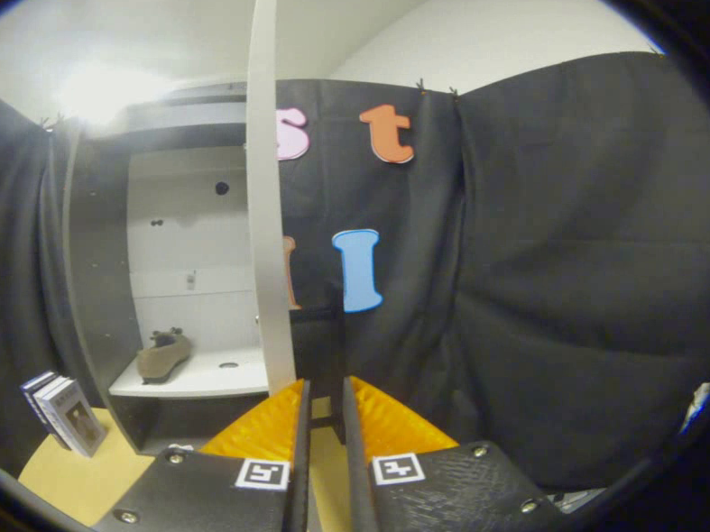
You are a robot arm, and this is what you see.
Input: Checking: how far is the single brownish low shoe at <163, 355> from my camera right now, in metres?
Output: The camera is separated from the single brownish low shoe at <163, 355> by 0.452 metres.
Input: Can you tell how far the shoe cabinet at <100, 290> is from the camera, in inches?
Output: The camera is separated from the shoe cabinet at <100, 290> by 16.8 inches.
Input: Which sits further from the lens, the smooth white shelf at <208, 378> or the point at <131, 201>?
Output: In terms of distance to the camera, between the point at <131, 201> and the smooth white shelf at <208, 378> the larger belongs to the point at <131, 201>.
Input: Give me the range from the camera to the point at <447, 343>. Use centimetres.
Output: Seen from the camera, the point at <447, 343> lies at a depth of 112.4 centimetres.
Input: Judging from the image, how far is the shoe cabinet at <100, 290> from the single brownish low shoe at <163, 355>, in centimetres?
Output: The vector from the shoe cabinet at <100, 290> to the single brownish low shoe at <163, 355> has a length of 20.3 centimetres.
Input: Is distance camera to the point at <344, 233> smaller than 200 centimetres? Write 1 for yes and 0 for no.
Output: 1
